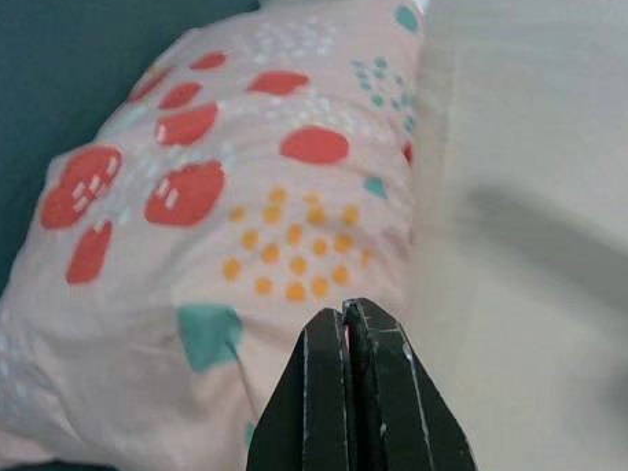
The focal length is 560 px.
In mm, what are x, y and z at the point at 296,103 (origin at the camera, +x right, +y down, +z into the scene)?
(-15, -114, 498)

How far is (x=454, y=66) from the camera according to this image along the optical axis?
693 mm

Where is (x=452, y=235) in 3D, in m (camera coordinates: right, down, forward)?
(0.120, 0.001, 0.491)

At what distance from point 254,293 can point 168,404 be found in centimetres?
9.9

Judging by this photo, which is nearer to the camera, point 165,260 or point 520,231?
point 165,260

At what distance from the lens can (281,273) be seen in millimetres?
384

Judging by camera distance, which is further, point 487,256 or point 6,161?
point 6,161

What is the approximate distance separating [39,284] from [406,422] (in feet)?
1.439

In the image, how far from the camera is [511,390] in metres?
0.374

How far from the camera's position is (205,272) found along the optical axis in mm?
380

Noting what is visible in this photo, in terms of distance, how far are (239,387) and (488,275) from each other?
21.6 centimetres

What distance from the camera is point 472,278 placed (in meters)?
0.450

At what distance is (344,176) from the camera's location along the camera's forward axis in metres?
0.441

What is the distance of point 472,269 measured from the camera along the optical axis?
1.495 feet

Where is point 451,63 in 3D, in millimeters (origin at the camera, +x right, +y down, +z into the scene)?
(167, -208, 700)

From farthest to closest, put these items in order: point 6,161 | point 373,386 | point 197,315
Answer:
point 6,161 > point 197,315 > point 373,386

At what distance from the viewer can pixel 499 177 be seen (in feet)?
1.728

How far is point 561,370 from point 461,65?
432 mm

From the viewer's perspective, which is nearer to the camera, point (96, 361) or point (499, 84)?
point (96, 361)

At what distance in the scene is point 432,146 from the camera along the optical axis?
0.594 meters

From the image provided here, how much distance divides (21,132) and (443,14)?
558 mm

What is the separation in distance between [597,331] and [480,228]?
0.133m

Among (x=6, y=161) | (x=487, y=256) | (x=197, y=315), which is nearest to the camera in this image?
(x=197, y=315)
